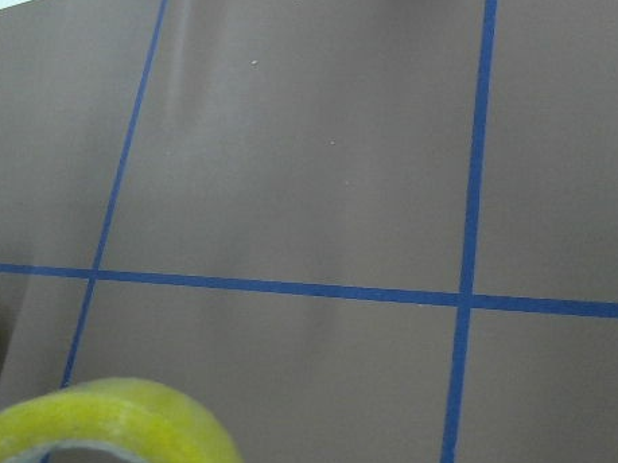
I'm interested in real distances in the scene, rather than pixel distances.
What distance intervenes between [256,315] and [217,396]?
77mm

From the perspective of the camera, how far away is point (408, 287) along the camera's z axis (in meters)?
0.48

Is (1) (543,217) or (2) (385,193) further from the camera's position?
(2) (385,193)

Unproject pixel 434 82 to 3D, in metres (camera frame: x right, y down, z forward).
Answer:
(0.105, -0.126, 0.525)

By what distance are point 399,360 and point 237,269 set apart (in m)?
0.18

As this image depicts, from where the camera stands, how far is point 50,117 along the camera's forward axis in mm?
787

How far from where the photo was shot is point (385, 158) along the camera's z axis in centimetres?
52.6

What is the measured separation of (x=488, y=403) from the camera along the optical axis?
16.95 inches

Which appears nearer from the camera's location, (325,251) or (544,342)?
(544,342)

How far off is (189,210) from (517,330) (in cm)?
33.5

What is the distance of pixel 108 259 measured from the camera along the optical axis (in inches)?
25.85

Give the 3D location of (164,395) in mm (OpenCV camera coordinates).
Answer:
(-46, 52, 197)

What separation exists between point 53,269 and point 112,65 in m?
0.26

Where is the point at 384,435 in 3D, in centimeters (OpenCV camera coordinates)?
(5.5, 14.9, 45.8)

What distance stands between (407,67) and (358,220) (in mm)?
142

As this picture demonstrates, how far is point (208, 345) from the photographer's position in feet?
1.83

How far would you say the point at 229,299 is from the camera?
56.3 centimetres

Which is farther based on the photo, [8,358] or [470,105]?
[8,358]

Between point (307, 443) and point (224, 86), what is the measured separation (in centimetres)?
36.7

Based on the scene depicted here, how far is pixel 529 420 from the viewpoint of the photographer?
16.33 inches

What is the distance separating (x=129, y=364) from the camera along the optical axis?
598 mm

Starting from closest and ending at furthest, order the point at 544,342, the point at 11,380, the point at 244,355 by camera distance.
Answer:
the point at 544,342 → the point at 244,355 → the point at 11,380

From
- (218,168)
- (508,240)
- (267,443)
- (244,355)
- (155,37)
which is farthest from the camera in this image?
(155,37)
